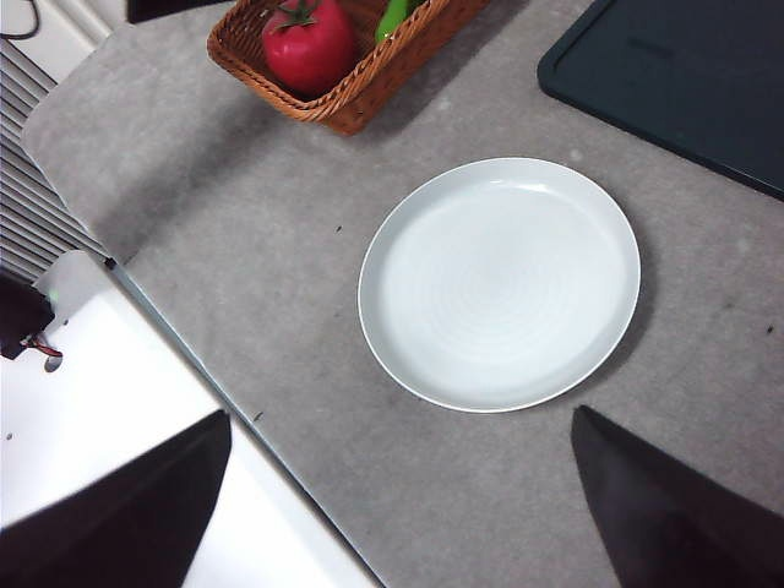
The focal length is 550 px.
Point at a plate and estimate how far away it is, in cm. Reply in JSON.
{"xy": [499, 276], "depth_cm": 37.8}
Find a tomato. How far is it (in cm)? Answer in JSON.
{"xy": [309, 39], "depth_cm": 44.4}
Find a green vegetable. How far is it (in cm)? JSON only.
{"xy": [387, 21], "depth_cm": 46.5}
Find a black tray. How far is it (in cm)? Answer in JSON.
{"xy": [684, 74], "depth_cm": 39.4}
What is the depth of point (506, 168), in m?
0.40
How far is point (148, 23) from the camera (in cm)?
68.5
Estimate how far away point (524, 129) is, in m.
0.43
